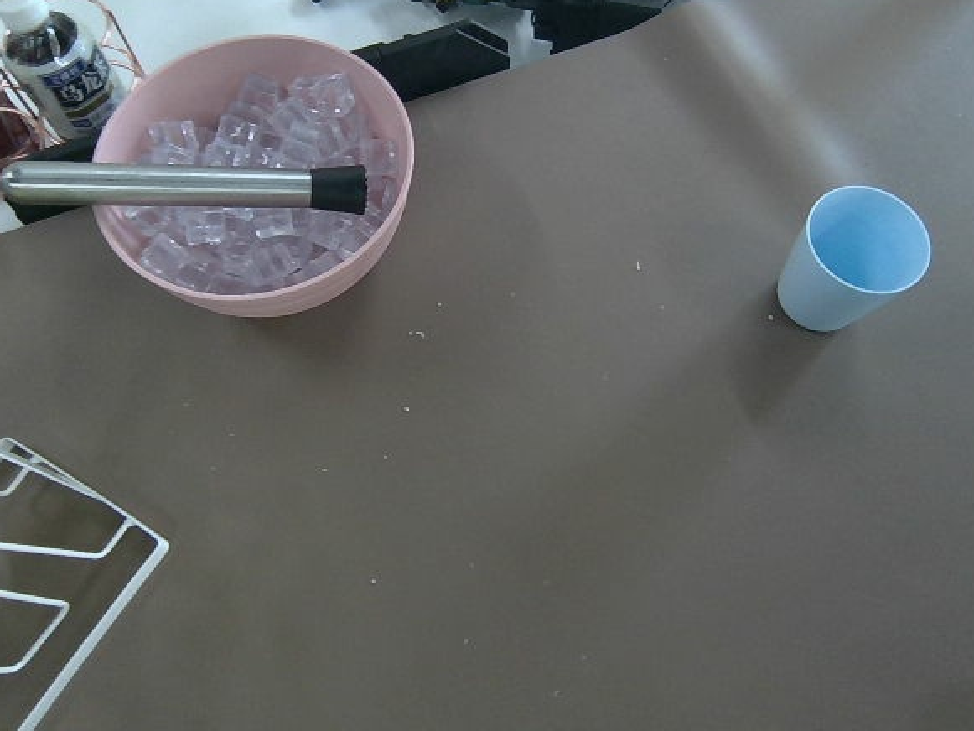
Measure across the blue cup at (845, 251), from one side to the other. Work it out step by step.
Actual size ≈ 7.8 cm
Opposite edges: (816, 203), (878, 307)
Size in pixels = √((878 - 816)² + (307 - 203)²) = 121 px
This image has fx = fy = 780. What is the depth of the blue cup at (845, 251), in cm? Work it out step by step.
Distance = focal length × actual size / size in pixels = 780 × 7.8 / 121 = 50.3 cm
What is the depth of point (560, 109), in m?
0.62
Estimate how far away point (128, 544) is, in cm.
48.1
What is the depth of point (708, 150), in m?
0.61
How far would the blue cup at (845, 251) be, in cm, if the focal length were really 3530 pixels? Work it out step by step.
Distance = focal length × actual size / size in pixels = 3530 × 7.8 / 121 = 227.6 cm
